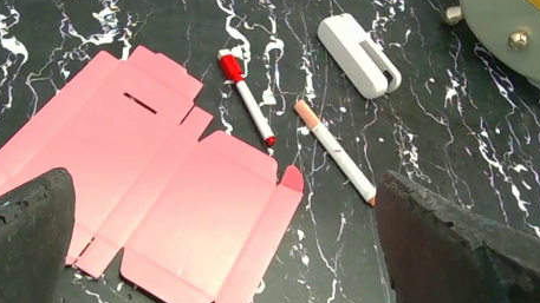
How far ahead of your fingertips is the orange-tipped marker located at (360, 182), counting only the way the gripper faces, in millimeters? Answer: roughly 176 millimeters
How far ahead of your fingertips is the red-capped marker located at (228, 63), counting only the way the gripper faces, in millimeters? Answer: roughly 286 millimeters
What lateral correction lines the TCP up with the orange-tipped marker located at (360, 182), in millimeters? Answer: 121 millimeters to the right
